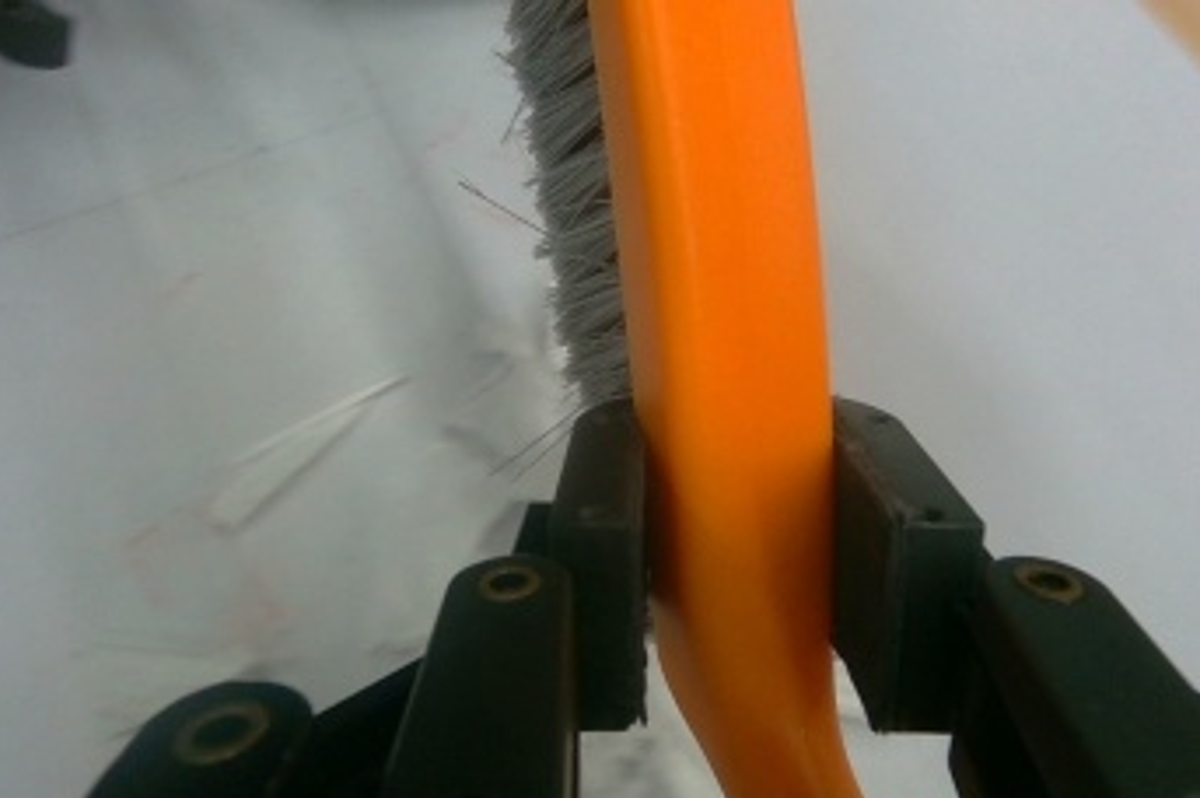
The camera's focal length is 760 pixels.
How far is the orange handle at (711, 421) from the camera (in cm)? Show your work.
Actual size ≈ 2.2 cm
Opposite edges: (644, 429), (832, 409)
Size in the image = √((832 - 644)² + (429 - 409)²) = 189 px
Depth = focal length × actual size / size in the image = 760 × 2.2 / 189 = 8.8 cm
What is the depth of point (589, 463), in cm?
8.7
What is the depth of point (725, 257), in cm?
8.4
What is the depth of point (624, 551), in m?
0.074
